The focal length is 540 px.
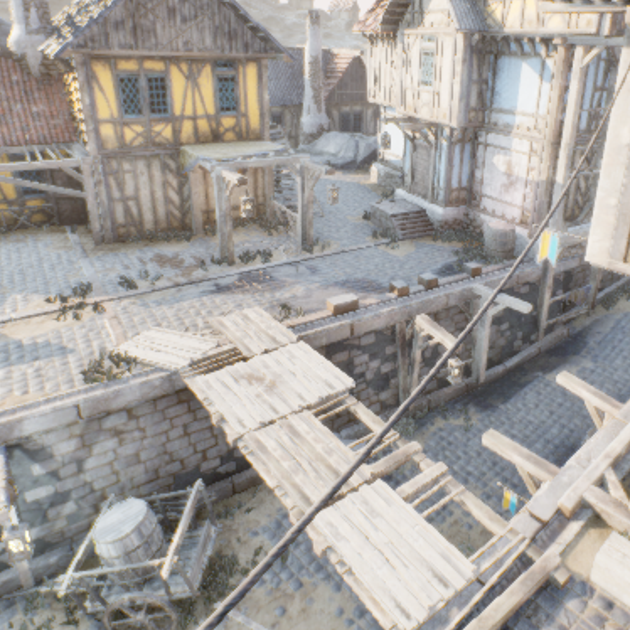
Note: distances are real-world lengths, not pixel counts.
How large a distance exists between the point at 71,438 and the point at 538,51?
50.8 ft

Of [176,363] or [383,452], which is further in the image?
[383,452]

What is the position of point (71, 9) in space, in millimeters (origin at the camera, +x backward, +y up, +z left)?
(-22858, 12966, 10099)

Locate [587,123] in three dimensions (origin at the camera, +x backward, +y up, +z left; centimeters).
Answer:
(-1579, 620, -882)

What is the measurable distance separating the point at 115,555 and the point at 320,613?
3.77 meters

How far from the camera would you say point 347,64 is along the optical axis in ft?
99.4

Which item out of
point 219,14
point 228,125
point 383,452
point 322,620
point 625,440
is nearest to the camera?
point 625,440

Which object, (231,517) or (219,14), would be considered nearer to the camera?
(231,517)

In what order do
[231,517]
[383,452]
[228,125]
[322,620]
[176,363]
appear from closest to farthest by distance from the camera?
[322,620] < [176,363] < [231,517] < [383,452] < [228,125]

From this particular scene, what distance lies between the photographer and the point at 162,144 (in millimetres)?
18012

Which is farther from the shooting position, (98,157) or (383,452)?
(98,157)

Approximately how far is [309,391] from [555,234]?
5643 mm

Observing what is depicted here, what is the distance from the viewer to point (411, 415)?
1528cm

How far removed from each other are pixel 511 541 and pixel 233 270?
11179 millimetres

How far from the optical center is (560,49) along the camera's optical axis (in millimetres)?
13719

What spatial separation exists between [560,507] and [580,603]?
4.57 ft

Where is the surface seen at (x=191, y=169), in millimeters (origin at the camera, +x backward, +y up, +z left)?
(-18380, 4998, 4048)

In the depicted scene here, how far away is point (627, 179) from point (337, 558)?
6.00m

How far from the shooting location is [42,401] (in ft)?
36.5

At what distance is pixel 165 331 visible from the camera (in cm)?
1317

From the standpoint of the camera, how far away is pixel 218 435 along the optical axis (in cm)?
1292

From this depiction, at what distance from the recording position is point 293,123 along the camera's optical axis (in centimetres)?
3149

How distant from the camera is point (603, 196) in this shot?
19.7 feet
